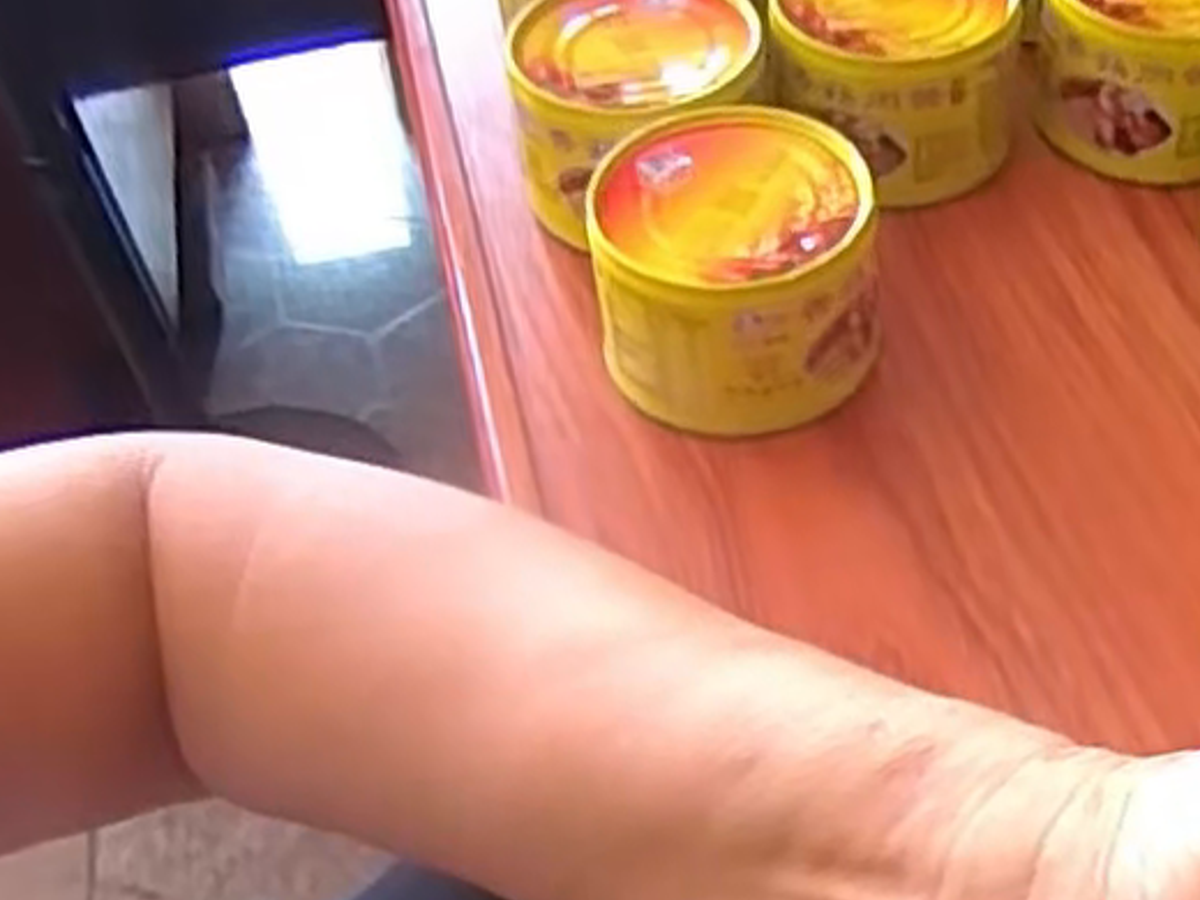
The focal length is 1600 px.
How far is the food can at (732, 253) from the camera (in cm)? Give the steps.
Edges: (732, 106), (732, 441)
True size ≈ 8.5 cm
Apparent size = 441 − 106 = 335 px
Distance = focal length × true size ÷ apparent size = 1600 × 8.5 ÷ 335 = 40.6 cm
